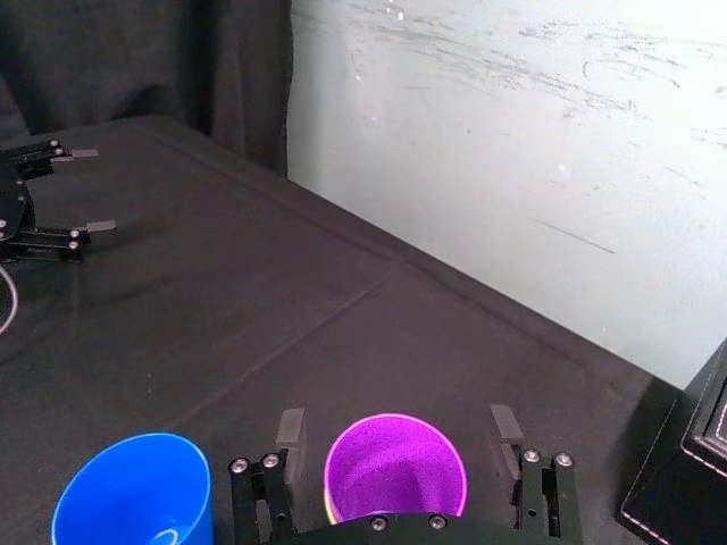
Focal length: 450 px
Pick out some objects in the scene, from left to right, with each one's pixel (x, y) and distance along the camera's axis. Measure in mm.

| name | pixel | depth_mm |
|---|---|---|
| blue cup | [148, 488] | 237 |
| purple cup | [381, 463] | 253 |
| black leather box | [678, 494] | 244 |

